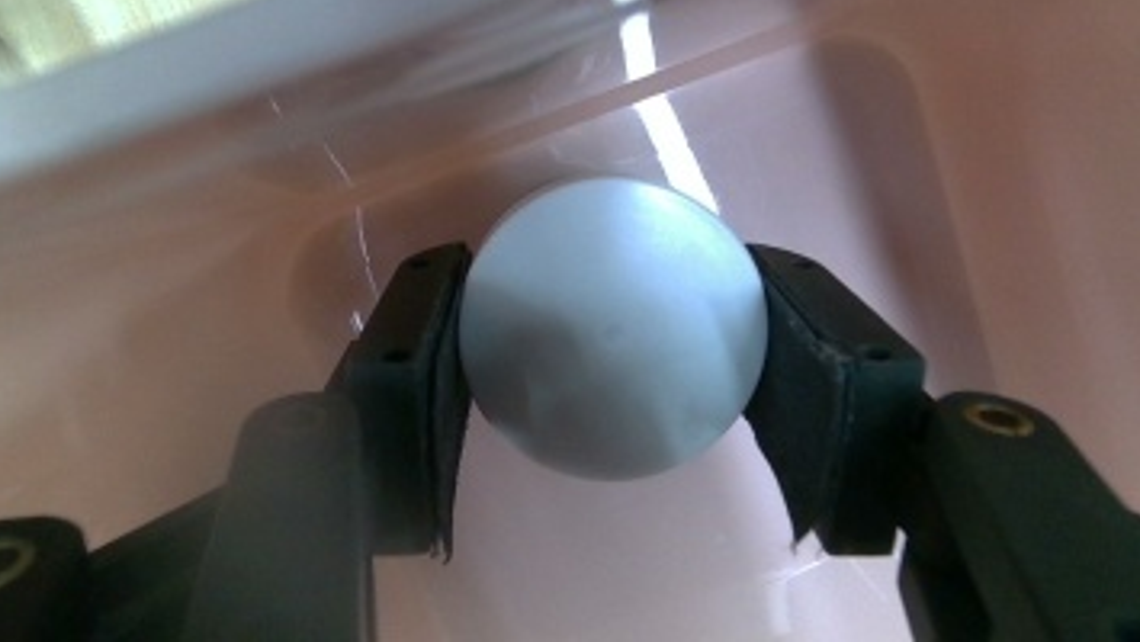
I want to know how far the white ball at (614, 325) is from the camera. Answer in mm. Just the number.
84

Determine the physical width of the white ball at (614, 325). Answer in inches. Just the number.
1.5

